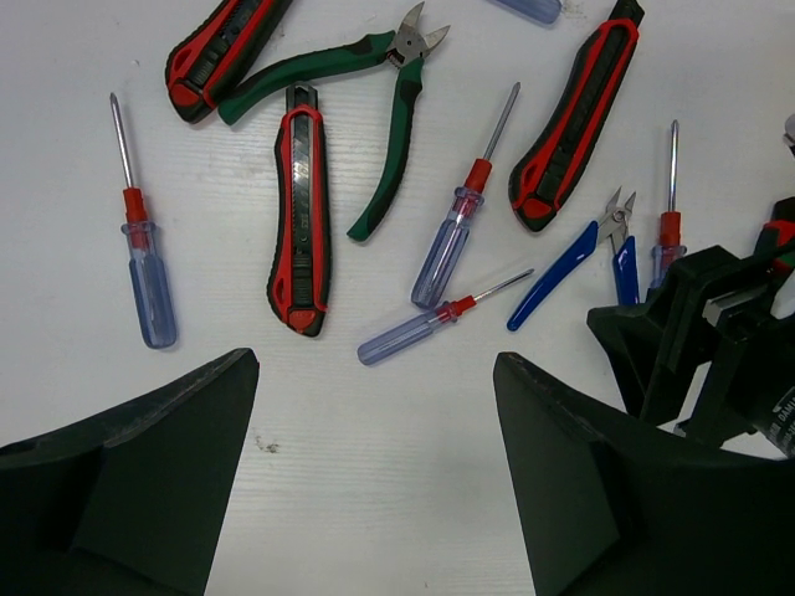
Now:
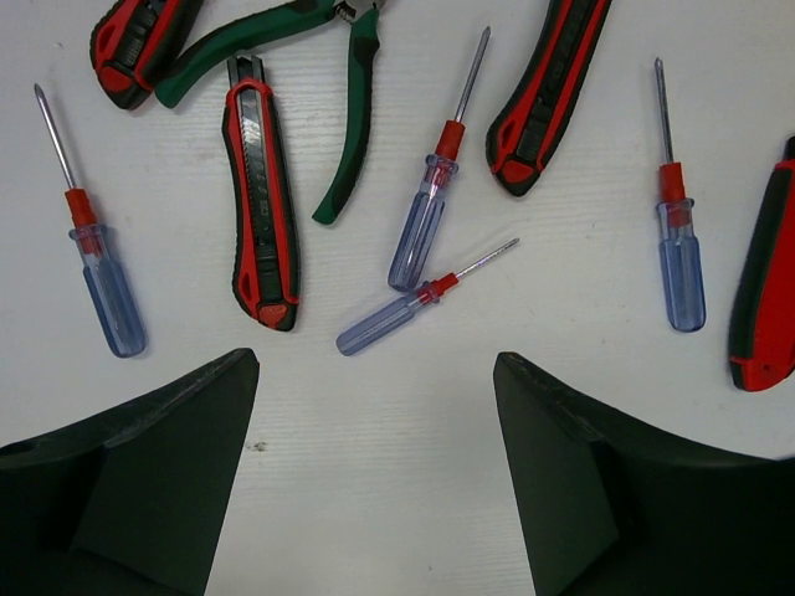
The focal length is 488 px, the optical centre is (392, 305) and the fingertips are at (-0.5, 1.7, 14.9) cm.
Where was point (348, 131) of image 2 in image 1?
[388, 159]
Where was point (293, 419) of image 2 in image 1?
[308, 423]
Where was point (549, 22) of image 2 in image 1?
[572, 82]
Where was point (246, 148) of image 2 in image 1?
[294, 165]
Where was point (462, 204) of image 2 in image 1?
[484, 234]
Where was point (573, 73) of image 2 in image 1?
[590, 128]
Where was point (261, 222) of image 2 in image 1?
[300, 234]
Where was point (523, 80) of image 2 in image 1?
[546, 129]
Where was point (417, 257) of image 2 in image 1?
[440, 278]
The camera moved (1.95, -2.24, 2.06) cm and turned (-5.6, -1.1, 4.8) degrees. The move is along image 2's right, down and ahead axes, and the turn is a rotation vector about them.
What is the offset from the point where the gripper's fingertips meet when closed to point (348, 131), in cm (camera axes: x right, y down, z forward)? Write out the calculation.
Match in image 1: (388, 159)
Lens distortion: small
With the camera's turn undone = (388, 159) rotated by (5.6, 1.1, -4.8) degrees = (383, 106)
Disparity in x = 383 - 348 = 35 px
Pixels from centre = 383 - 392 = -9 px
Depth = (focal length * move right - pixels from centre * move ahead) / disparity = (488 * 1.95 - (-9) * 2.06) / 35 = (951.6 - (-18.54)) / 35 = 970.14 / 35 = 27.7 cm
Right of the camera = (x - centre x) * depth / focal length = (348 - 392) * 27.7 / 488 = -2.5 cm
Down from the camera = (y - centre y) * depth / focal length = (131 - 305) * 27.7 / 488 = -9.9 cm
From the fingertips = (right, down, depth) - fingertips = (-2.5, -9.9, 27.7) - (-0.5, 1.7, 14.9) = (-2.0, -11.6, 12.8) cm
Is that point where the fingertips would close? no
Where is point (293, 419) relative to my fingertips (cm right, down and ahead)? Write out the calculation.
Match in image 1: (308, 423)
Lens distortion: small
With the camera's turn undone = (308, 423) rotated by (5.6, 1.1, -4.8) degrees = (327, 379)
Disparity in y = 379 - 419 = -40 px
Pixels from centre = 379 - 305 = 74 px
Depth = (focal length * move down - pixels from centre * move ahead) / disparity = (488 * (-2.24) - 74 * 2.06) / (-40) = (-1093.12 - 152.44) / (-40) = -1245.56 / (-40) = 31.1 cm
Right of the camera = (x - centre x) * depth / focal length = (293 - 392) * 31.1 / 488 = -6.3 cm
Down from the camera = (y - centre y) * depth / focal length = (419 - 305) * 31.1 / 488 = 7.3 cm
From the fingertips = (right, down, depth) - fingertips = (-6.3, 7.3, 31.1) - (-0.5, 1.7, 14.9) = (-5.8, 5.6, 16.2) cm
Is that point where the fingertips would close? no
